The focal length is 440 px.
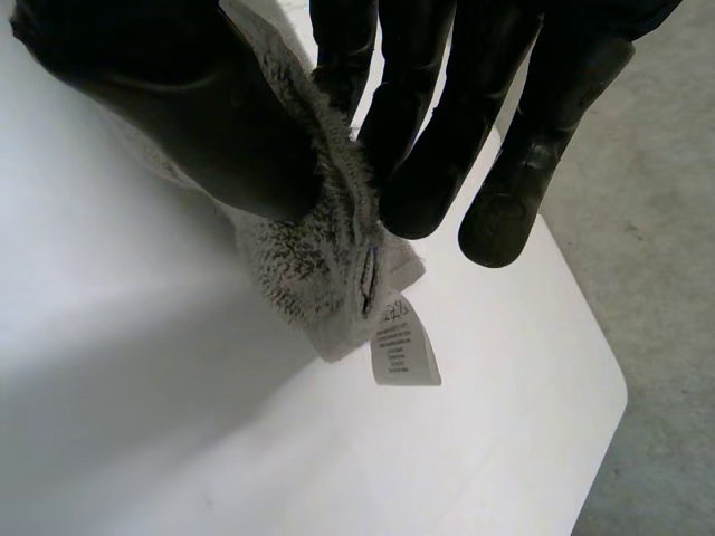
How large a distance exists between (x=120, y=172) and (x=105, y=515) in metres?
0.191

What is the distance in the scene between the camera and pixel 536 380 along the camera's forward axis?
0.514 m

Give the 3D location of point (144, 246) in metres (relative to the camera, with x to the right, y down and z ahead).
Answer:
(-0.128, -0.011, 0.270)

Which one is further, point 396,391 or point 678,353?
point 678,353

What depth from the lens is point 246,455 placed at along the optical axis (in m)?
0.266

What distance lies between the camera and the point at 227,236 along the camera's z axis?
0.310 metres

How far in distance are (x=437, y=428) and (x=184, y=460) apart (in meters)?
0.216

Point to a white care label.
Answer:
(402, 346)

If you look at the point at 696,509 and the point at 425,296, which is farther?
the point at 696,509

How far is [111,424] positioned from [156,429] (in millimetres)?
23

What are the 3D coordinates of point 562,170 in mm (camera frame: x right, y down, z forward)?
(325, -146, 681)

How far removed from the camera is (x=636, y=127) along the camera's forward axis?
0.605 m

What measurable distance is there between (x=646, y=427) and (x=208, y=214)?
2.428 ft

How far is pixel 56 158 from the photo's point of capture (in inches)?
9.91

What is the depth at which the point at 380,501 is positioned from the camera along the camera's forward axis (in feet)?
1.029

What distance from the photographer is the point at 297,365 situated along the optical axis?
0.313 metres

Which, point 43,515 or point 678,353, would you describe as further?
point 678,353

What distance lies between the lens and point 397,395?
36.2 centimetres
